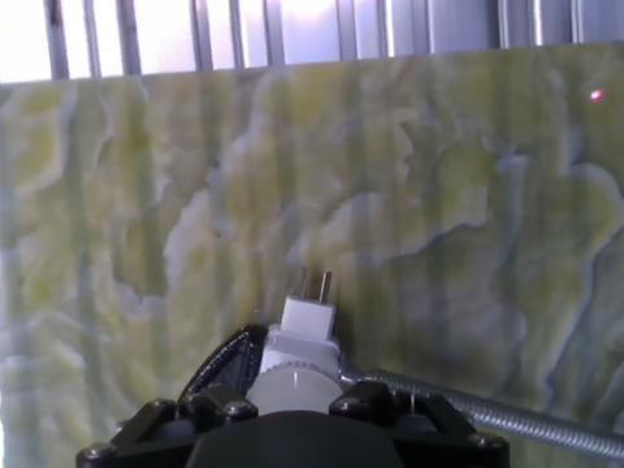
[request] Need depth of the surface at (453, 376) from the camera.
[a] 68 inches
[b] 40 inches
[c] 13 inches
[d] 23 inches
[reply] c
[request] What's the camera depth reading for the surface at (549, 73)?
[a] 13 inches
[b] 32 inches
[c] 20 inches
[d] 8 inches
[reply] a
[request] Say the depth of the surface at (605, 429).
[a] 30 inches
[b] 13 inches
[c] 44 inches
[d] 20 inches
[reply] b
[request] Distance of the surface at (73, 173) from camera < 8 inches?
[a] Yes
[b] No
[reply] b
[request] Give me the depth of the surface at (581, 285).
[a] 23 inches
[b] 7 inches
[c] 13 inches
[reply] c
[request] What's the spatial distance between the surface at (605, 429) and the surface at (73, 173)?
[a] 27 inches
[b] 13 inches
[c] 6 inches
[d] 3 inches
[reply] b
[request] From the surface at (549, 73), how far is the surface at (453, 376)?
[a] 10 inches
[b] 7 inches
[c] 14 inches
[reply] b
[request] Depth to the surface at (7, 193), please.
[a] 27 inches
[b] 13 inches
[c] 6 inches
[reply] b
